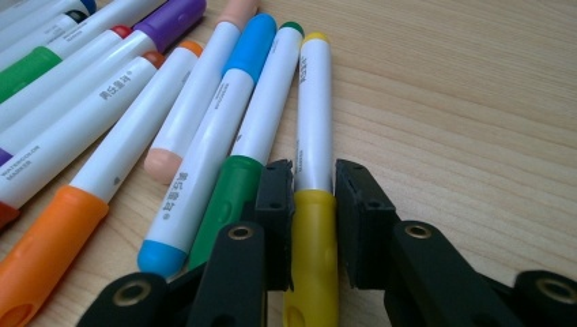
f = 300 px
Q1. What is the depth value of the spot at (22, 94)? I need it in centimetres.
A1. 12.5

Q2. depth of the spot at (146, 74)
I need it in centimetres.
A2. 13.5

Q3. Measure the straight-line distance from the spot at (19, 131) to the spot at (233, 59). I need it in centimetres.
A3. 9.1

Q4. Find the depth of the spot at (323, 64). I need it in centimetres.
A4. 12.6

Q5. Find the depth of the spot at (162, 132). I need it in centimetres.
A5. 11.9

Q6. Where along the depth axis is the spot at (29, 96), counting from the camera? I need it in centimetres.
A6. 12.6

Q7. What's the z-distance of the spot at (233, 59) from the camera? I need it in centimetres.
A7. 13.9

